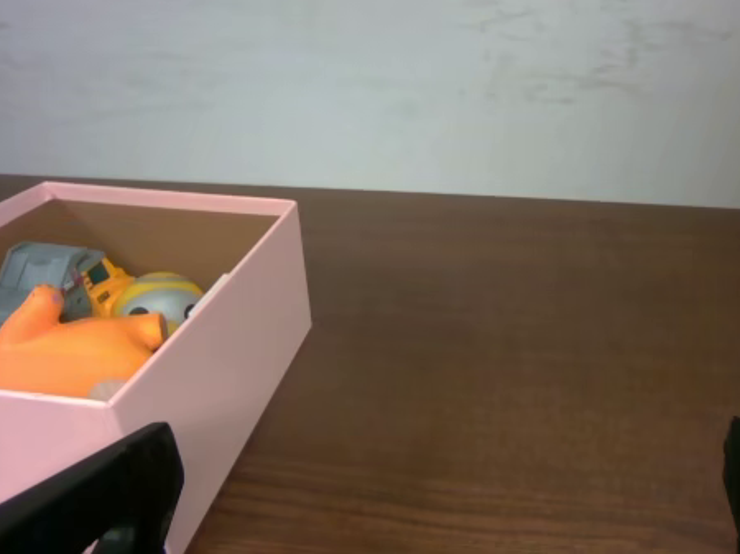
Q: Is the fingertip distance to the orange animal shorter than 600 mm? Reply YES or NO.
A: YES
